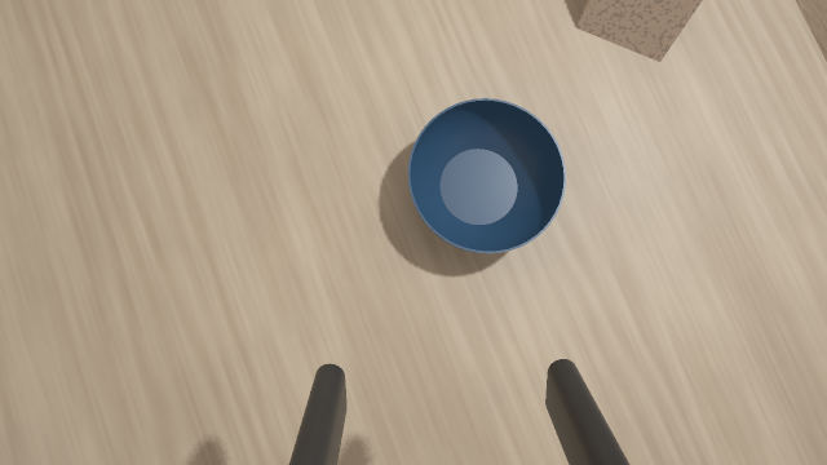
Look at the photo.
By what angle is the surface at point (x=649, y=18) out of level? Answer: 56°
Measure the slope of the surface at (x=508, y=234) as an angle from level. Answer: 52°
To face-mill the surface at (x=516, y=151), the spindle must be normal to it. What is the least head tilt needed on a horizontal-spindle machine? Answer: 46°
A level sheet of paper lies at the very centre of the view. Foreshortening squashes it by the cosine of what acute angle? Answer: 8°
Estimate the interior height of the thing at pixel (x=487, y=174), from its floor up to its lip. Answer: 0.03 metres
